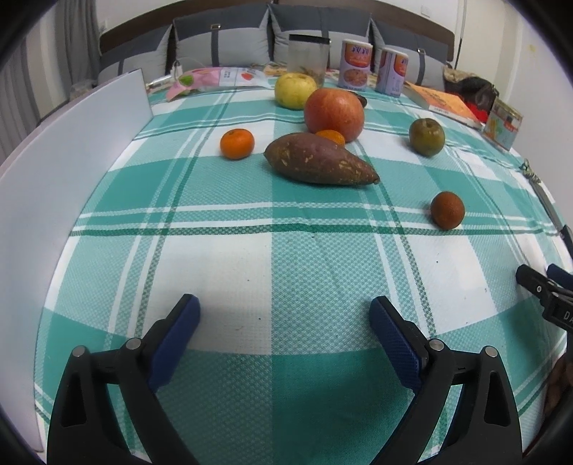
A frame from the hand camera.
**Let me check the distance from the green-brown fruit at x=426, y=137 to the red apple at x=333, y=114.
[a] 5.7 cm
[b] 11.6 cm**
[b]

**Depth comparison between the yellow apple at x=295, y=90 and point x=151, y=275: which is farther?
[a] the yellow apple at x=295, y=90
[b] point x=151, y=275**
[a]

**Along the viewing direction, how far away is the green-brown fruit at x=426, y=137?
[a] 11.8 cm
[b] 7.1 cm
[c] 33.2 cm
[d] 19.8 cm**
[d]

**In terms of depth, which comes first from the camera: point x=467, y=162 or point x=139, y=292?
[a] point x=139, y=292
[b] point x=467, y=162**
[a]

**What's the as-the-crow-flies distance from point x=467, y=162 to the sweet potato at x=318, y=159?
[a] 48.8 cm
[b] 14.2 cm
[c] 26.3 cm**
[c]

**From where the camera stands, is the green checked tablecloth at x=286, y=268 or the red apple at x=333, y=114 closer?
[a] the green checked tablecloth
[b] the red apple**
[a]

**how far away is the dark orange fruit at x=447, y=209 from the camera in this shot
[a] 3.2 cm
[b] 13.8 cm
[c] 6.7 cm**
[b]

